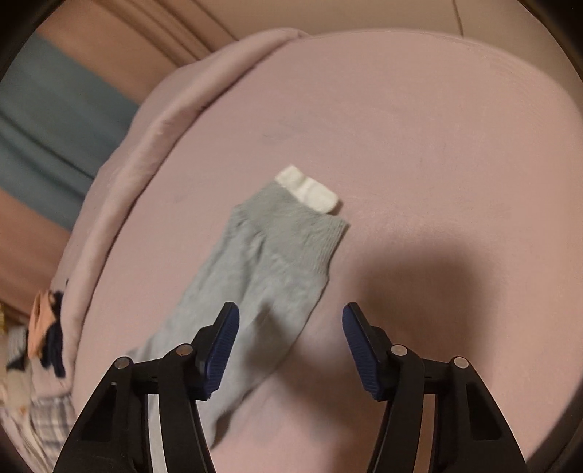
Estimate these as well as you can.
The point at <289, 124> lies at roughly 22.7 cm from the camera.
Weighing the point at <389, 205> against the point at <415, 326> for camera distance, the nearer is the point at <415, 326>.
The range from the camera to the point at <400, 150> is 14.8 cm.
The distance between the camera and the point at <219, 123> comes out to 33.3 cm.
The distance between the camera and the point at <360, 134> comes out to 17.2 cm.
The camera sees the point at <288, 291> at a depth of 15.6 cm.
